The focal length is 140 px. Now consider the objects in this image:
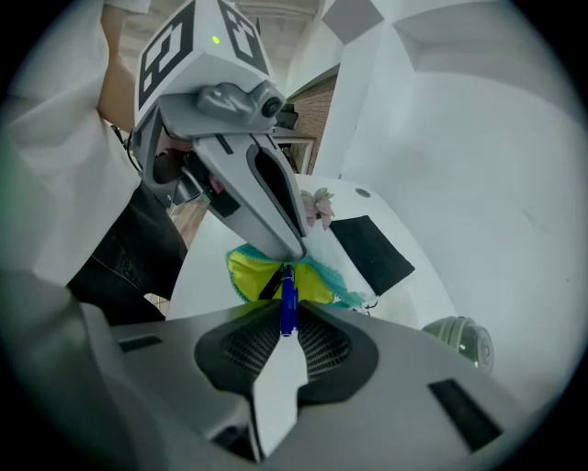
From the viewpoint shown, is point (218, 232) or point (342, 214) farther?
point (342, 214)

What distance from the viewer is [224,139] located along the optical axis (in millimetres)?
85

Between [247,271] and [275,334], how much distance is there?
71 mm

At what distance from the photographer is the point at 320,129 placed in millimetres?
1256

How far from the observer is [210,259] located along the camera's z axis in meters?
0.222

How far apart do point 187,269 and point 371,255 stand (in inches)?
14.10

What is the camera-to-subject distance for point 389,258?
0.894 feet

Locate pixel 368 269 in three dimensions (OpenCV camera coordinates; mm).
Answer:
(150, 74, 251)

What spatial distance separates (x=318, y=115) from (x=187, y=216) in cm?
182.8

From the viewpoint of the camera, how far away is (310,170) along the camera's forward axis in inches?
58.80

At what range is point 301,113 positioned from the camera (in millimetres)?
1814

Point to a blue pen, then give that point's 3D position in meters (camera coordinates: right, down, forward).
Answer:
(288, 297), at (-0.003, 0.048, 0.098)

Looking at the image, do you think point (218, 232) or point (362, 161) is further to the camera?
point (362, 161)

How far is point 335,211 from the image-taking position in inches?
14.95

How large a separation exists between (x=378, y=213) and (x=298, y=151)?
5.592ft

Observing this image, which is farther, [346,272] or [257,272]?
[346,272]

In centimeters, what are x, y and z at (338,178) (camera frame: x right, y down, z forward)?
(21.2, -25.3, 61.2)

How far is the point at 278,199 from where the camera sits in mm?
128
